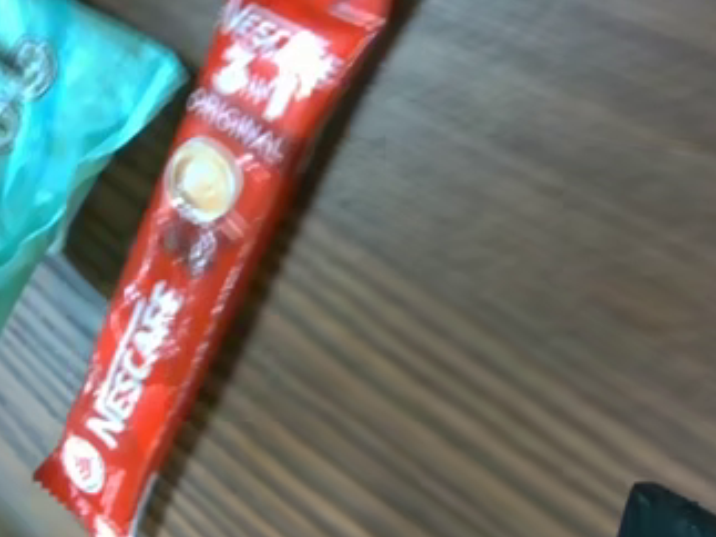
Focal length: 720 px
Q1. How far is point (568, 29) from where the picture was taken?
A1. Maybe 12.4 centimetres.

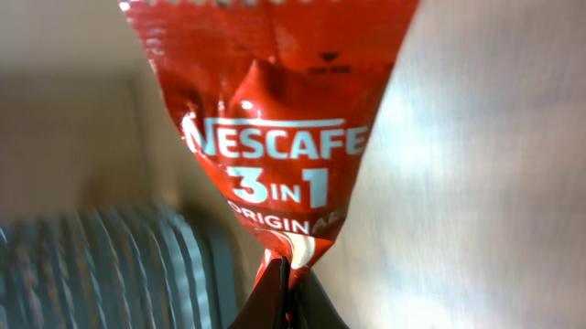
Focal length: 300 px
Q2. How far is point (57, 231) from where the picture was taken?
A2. Maybe 33.1 centimetres.

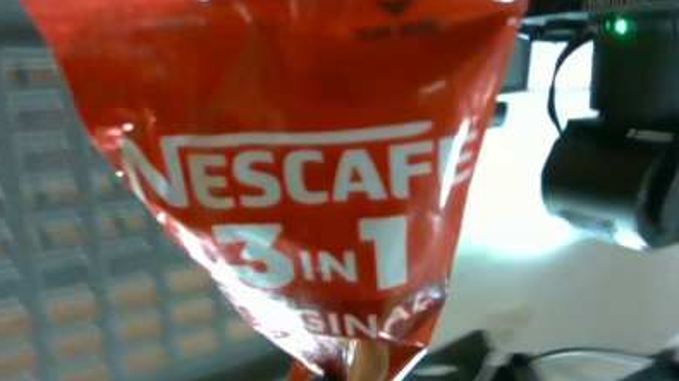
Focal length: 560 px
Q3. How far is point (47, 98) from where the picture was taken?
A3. Maybe 30.9 centimetres.

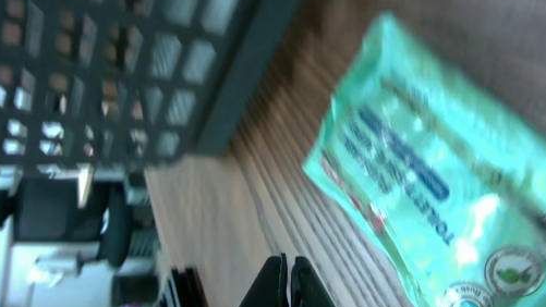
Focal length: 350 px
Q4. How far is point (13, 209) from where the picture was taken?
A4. Maybe 218.5 centimetres.

